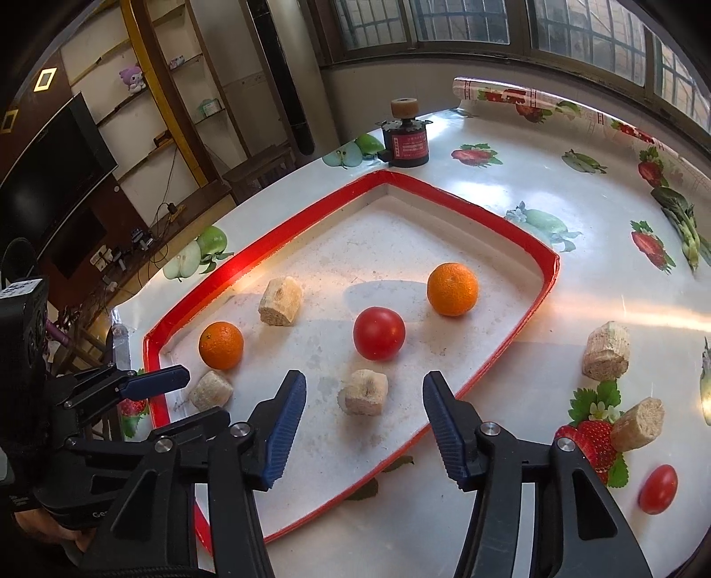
Reading the image from right to left, which do you come to first, the orange at column 453, row 286 or the beige chunk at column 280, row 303?
the orange
Does nudging the beige chunk toward the right edge of the picture mean closing in on the orange at column 453, row 286 sideways?
yes
